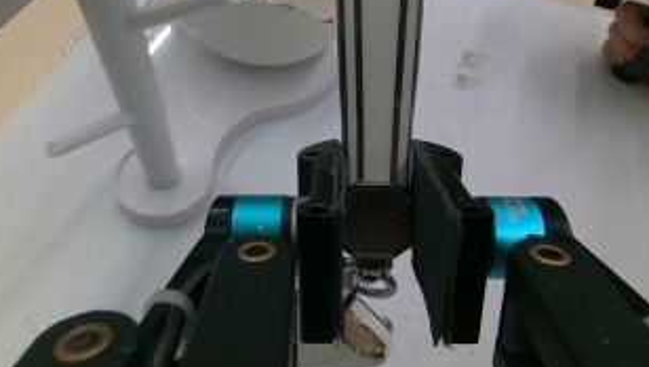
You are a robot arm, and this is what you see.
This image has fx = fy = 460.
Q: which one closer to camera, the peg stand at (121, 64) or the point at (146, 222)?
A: the peg stand at (121, 64)
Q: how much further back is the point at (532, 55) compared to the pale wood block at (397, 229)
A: I can't spot any pale wood block.
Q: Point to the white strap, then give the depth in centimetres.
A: (380, 32), 7.5 cm
